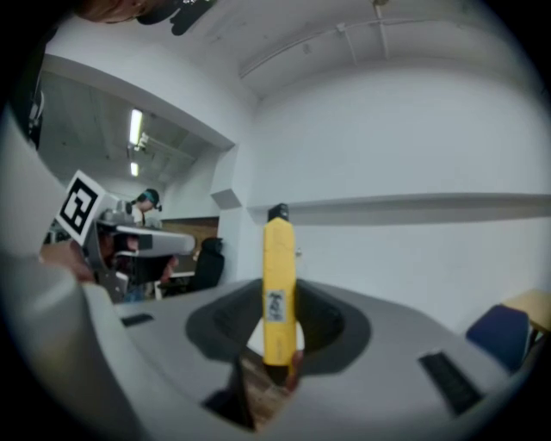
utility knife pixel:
<277, 285>
